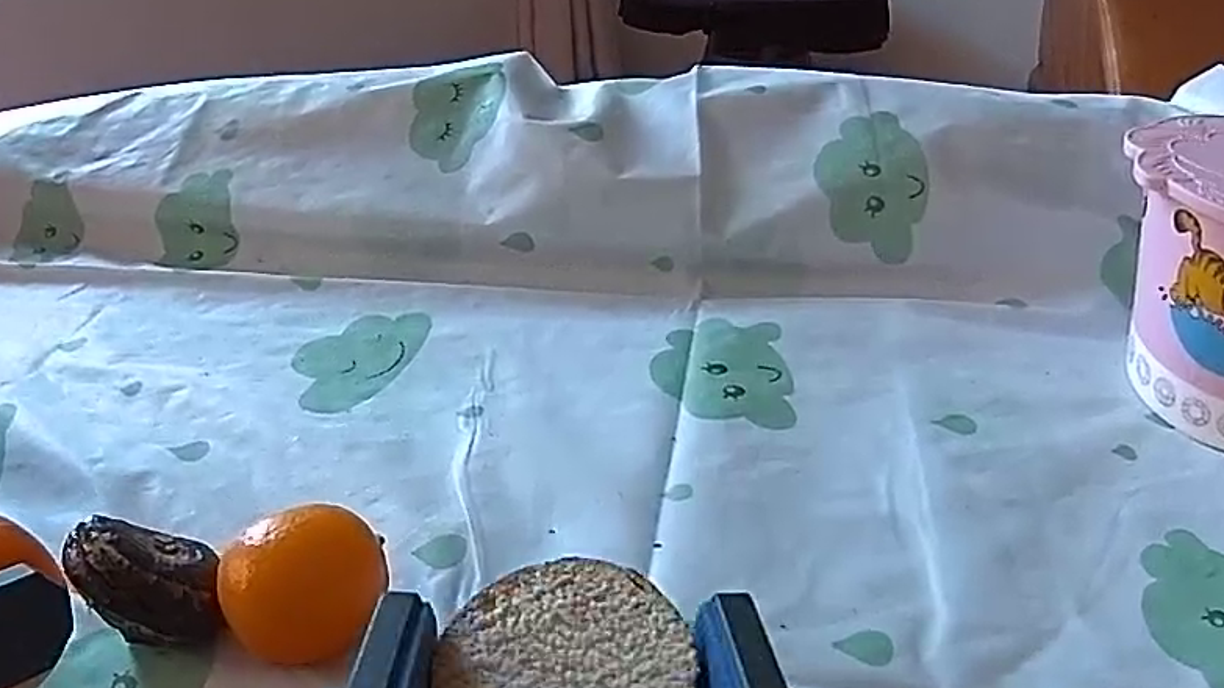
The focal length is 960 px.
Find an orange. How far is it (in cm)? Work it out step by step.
Position in the image: (307, 576)
Edge pixels: (284, 509), (322, 660)
Apparent size = √((322 − 284)² + (660 − 509)²) = 156 px
Physical size ≈ 3.5 cm
Depth = focal length × physical size ÷ apparent size = 960 × 3.5 ÷ 156 = 21.5 cm
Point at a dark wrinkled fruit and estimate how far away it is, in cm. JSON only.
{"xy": [150, 582], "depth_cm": 20.1}
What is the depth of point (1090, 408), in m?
0.27
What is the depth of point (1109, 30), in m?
1.02
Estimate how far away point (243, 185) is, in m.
0.40
